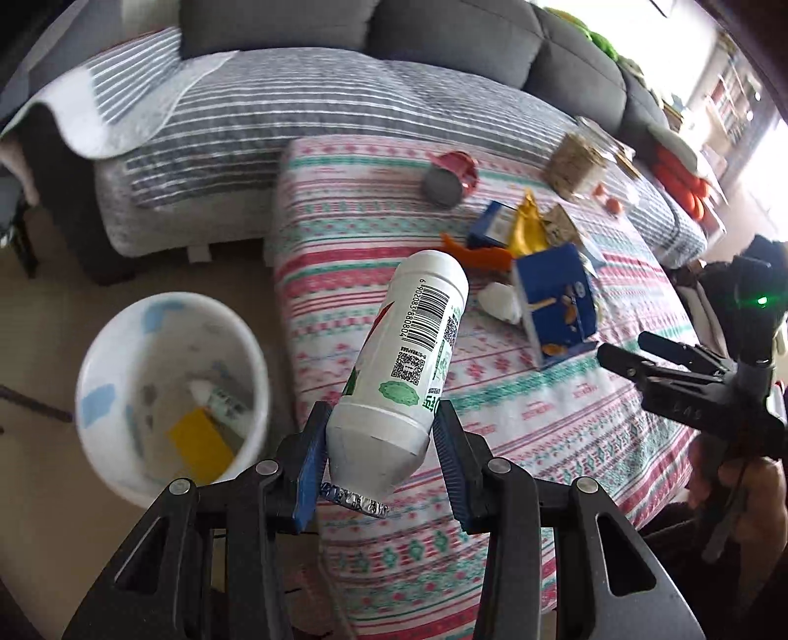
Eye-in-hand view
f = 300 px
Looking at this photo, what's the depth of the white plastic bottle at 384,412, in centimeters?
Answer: 9.9 centimeters
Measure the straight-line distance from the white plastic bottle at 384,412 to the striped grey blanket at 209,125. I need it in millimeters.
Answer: 467 millimeters
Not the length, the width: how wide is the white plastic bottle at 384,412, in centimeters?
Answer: 3.5 centimeters
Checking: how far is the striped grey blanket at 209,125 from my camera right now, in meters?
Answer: 0.308 meters
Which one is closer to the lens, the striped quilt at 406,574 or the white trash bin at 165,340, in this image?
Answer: the striped quilt
